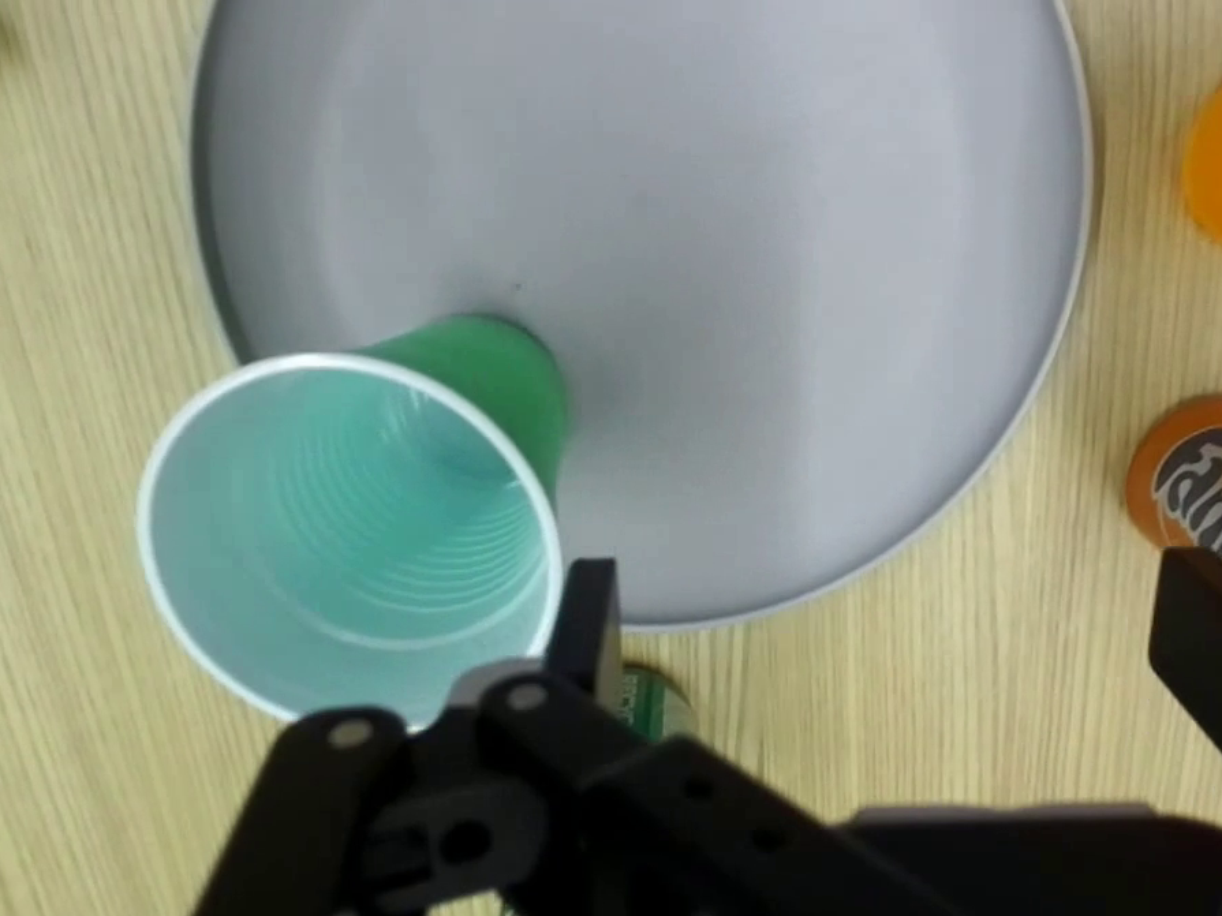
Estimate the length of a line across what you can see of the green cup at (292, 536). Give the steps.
Real size ~ 10.3 cm
Edges: (139, 531), (552, 545)
Size in the image = sqrt((552 - 139)**2 + (545 - 531)**2) = 413 px
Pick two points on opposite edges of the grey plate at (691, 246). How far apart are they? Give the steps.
Real size ~ 26.7 cm
Edges: (220, 314), (1067, 314)
Size in the image = 1067 - 220 = 847 px
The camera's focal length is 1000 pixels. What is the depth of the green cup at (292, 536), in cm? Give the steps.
Distance from the camera = focal length * real size / size in the image = 1000 * 10.3 / 413 = 24.9 cm
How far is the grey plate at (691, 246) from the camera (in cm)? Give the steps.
Distance from the camera = focal length * real size / size in the image = 1000 * 26.7 / 847 = 31.5 cm
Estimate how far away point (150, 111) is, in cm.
30.1
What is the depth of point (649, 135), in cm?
30.2
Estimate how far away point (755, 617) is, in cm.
34.7
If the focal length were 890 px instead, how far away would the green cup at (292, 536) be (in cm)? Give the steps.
Distance from the camera = focal length * real size / size in the image = 890 * 10.3 / 413 = 22.2 cm
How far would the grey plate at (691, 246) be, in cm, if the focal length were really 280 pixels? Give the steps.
Distance from the camera = focal length * real size / size in the image = 280 * 26.7 / 847 = 8.8 cm
